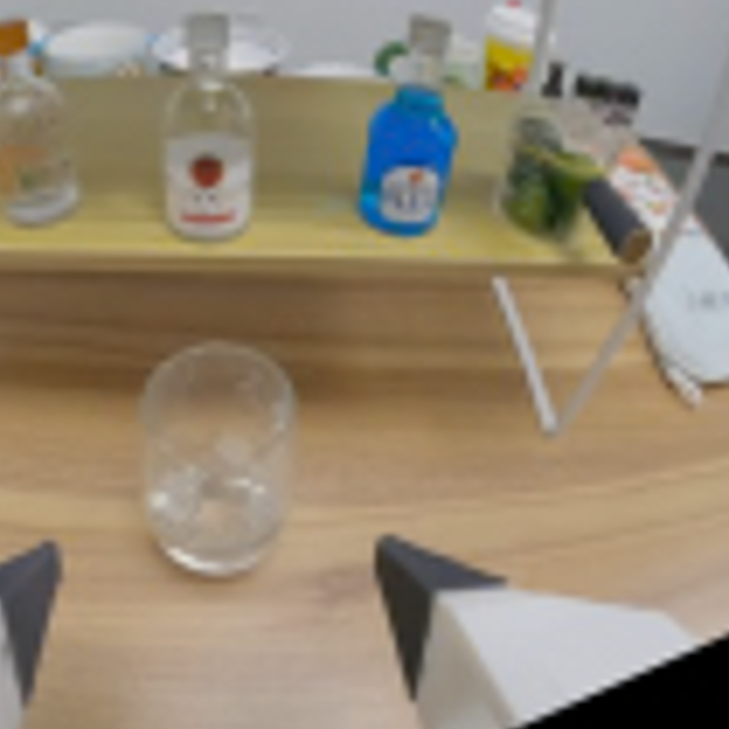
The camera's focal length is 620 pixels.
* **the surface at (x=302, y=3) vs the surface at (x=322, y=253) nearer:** surface at (x=322, y=253)
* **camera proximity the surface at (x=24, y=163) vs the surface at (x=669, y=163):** surface at (x=24, y=163)
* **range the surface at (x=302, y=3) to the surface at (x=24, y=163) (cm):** 190.2
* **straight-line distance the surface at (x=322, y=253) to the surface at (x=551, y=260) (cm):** 11.6
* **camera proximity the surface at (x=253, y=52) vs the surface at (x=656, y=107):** surface at (x=253, y=52)
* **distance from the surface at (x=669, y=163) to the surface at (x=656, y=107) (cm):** 27.5
